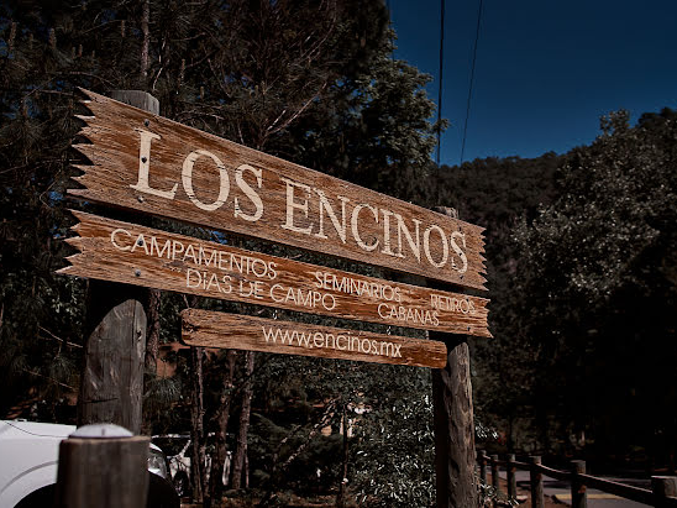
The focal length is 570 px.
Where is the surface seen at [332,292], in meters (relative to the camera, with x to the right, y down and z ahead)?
(-0.04, 0.26, 3.86)

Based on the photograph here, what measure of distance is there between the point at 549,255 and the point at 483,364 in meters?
13.3

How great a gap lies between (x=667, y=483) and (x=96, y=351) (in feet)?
16.2

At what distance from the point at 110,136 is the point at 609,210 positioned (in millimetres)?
25363

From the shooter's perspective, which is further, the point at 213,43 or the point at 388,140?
the point at 388,140

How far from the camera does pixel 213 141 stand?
344 cm

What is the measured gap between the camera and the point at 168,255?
3.02m

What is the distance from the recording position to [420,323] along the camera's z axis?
4.44 m

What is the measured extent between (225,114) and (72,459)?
9573 mm

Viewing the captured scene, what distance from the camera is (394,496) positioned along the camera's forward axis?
7357 mm

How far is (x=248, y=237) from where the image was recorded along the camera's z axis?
11.6 ft

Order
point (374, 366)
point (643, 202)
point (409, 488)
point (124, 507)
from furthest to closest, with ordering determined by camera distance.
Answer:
1. point (643, 202)
2. point (374, 366)
3. point (409, 488)
4. point (124, 507)

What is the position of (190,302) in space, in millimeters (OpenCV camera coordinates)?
(-3214, 1049, 12461)

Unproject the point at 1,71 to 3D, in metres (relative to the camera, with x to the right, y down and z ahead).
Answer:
(-4.82, -2.62, 8.17)

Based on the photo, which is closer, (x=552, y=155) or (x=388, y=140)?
(x=388, y=140)

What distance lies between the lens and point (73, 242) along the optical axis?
269 centimetres

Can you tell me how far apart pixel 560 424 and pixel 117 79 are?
28763 millimetres

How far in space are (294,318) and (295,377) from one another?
1.55 meters

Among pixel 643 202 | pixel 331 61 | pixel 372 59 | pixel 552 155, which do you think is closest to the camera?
pixel 331 61

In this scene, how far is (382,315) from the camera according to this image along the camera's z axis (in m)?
4.14

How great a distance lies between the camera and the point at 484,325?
499 cm

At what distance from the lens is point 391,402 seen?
874 cm

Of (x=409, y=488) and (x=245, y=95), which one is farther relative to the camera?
(x=245, y=95)
